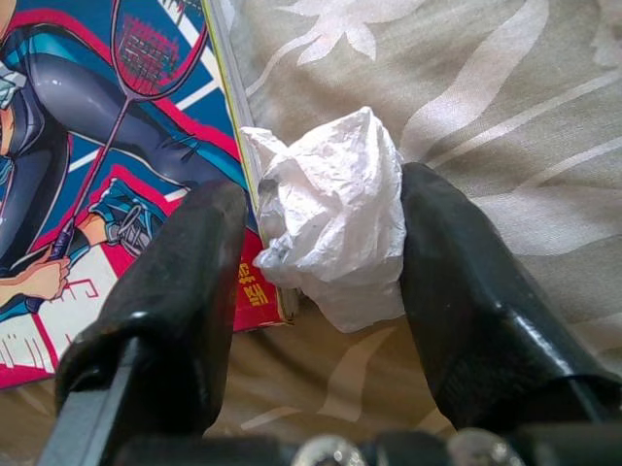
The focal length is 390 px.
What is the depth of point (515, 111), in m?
0.094
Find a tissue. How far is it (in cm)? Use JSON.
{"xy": [331, 216], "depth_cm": 8.4}
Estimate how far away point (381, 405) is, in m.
0.113
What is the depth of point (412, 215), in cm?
8.4
